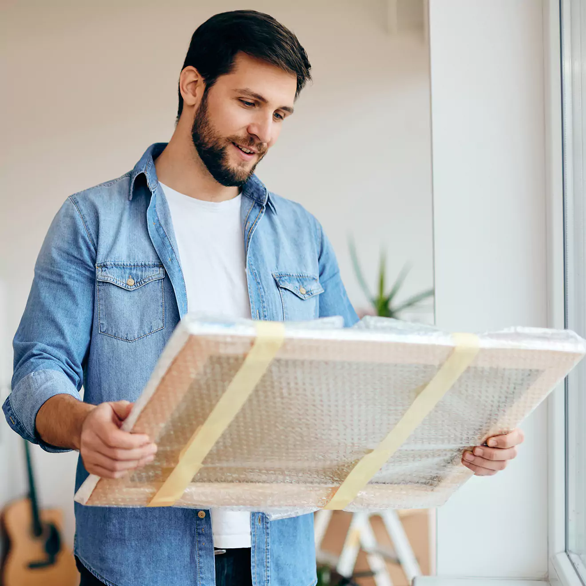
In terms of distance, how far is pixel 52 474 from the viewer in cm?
238

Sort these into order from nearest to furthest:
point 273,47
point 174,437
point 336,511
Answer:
point 174,437, point 273,47, point 336,511

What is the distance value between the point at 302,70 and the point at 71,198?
1.62ft

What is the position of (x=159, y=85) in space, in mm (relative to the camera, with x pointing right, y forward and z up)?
(-544, 2475, 848)

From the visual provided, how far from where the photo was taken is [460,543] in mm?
1401

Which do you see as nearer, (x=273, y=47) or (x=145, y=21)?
(x=273, y=47)

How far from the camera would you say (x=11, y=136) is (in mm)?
2434

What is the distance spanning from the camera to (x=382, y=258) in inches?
96.5

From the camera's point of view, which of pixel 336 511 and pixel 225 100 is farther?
pixel 336 511

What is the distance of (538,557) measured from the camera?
4.53 ft

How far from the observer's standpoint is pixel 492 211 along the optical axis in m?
1.35

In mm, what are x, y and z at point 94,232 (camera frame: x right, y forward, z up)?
(-339, 1038, 104)

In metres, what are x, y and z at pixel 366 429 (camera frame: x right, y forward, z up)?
(0.08, 0.63, -0.14)

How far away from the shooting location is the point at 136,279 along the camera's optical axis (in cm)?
104

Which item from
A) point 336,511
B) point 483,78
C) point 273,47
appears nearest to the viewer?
point 273,47

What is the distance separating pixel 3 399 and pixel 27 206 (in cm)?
76

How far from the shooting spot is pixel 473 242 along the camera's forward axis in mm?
1356

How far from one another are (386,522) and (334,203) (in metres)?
1.27

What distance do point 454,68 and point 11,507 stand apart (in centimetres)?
219

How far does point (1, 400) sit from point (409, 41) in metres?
2.15

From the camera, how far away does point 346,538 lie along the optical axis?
2352mm

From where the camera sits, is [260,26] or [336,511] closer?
[260,26]

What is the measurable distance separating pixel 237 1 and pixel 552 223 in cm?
176
